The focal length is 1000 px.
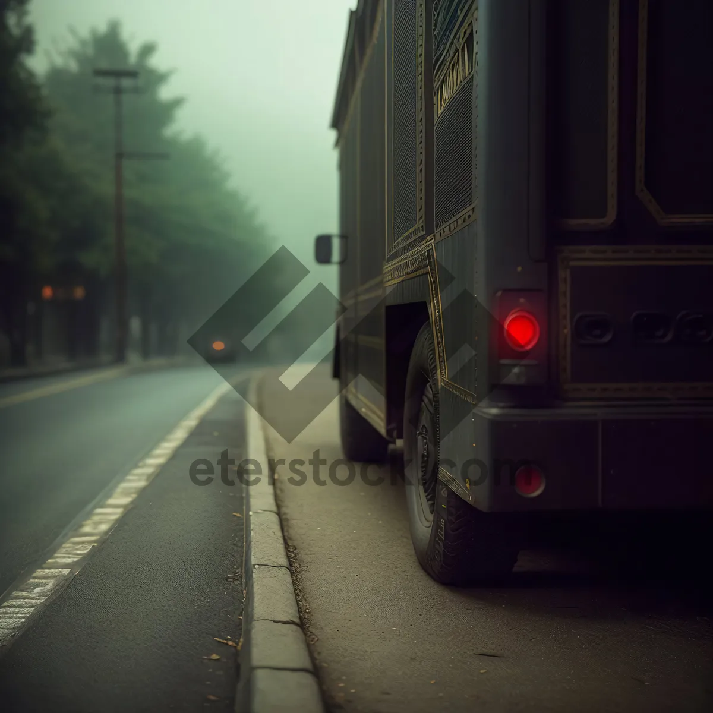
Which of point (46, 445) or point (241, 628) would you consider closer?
point (241, 628)

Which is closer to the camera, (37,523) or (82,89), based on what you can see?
(37,523)

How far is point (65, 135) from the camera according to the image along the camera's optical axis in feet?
150

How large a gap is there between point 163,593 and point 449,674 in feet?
5.73

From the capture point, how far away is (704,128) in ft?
12.7

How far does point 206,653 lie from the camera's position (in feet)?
13.1

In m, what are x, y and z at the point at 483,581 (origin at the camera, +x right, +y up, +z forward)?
(0.61, -1.09, 4.86)

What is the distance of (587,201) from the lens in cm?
388

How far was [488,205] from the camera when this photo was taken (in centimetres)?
388

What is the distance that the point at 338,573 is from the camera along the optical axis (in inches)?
208

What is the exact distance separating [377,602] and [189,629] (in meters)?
0.92

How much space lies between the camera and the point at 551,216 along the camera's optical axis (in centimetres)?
388

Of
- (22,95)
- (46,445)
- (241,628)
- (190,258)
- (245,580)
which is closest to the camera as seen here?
(241,628)

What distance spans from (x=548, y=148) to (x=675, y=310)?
2.59 feet

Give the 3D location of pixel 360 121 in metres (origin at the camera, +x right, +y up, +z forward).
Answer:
(0.04, 1.86, 7.93)

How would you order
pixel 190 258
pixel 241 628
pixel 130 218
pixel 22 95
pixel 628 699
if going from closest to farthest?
pixel 628 699 < pixel 241 628 < pixel 22 95 < pixel 130 218 < pixel 190 258

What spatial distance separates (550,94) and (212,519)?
13.1 feet

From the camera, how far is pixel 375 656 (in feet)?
13.0

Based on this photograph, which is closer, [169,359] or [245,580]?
[245,580]

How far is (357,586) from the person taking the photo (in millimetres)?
5043

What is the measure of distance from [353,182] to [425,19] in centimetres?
398

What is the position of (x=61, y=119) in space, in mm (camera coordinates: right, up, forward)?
(-13271, 10678, 45156)

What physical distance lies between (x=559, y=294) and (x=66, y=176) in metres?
32.4
